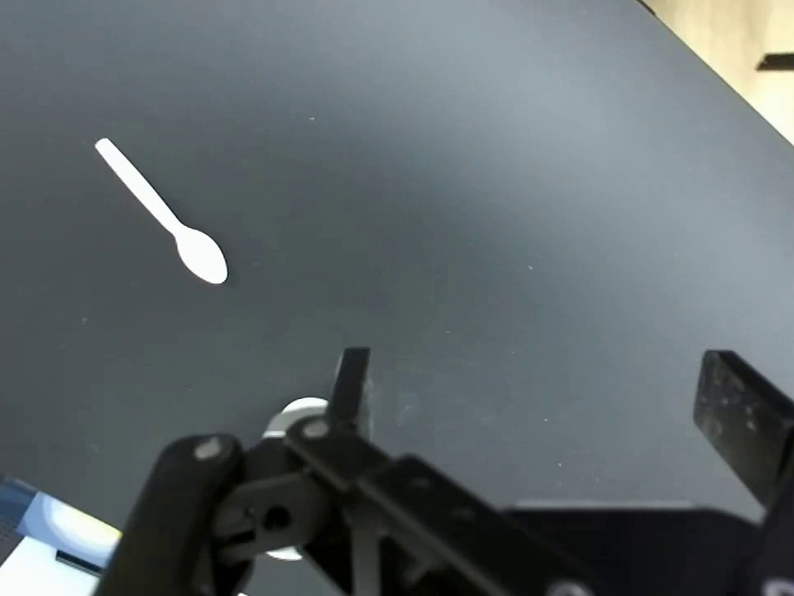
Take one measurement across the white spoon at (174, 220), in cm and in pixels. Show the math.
True size ≈ 14.4 cm
Opposite edges: (109, 139), (222, 281)
Apparent size = √((222 − 109)² + (281 − 139)²) = 181 px
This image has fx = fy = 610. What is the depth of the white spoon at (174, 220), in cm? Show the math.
Distance = focal length × true size ÷ apparent size = 610 × 14.4 ÷ 181 = 48.5 cm
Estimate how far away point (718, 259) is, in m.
0.554
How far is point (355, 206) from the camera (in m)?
0.521
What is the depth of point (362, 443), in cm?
11.3
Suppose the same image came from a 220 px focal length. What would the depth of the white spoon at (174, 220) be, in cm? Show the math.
Distance = focal length × true size ÷ apparent size = 220 × 14.4 ÷ 181 = 17.5 cm
